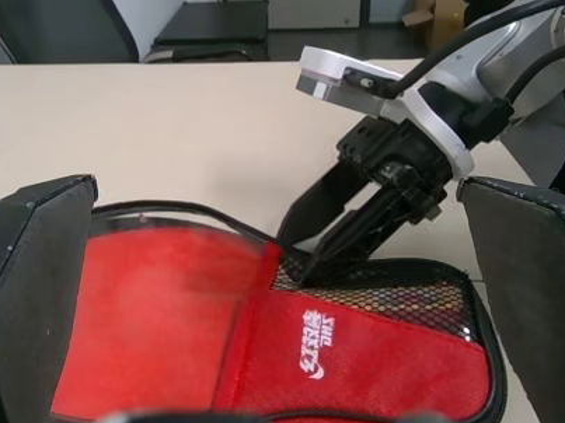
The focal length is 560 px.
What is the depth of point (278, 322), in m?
0.299
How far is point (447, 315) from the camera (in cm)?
30.0
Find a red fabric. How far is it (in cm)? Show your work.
Pixel: (304, 353)
Edges: (230, 346), (488, 383)
Apparent size = √((488 - 230)² + (383 - 346)²) = 261 px
Actual size ≈ 12.8 cm
Distance = focal length · actual size / apparent size = 560 · 12.8 / 261 = 27.5 cm
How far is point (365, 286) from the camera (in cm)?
32.2
